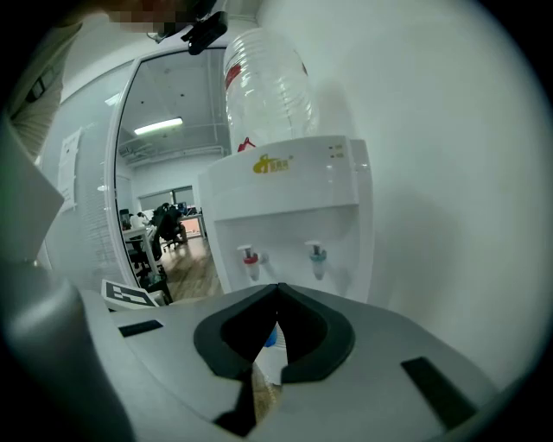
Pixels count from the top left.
<question>point 346,255 further than 9 centimeters from cam
Return a boolean.</question>
<answer>True</answer>
<question>What's the depth of point 386,180 in this frame? Answer in cm. Round it. Just the number.</question>
<answer>26</answer>
<question>Quick one: depth of point 168,239? Answer in cm. Round it. Just the number.</question>
<answer>281</answer>
<question>I need to know which of point 378,166 and point 390,152 is farther from the camera.</question>
<answer>point 378,166</answer>
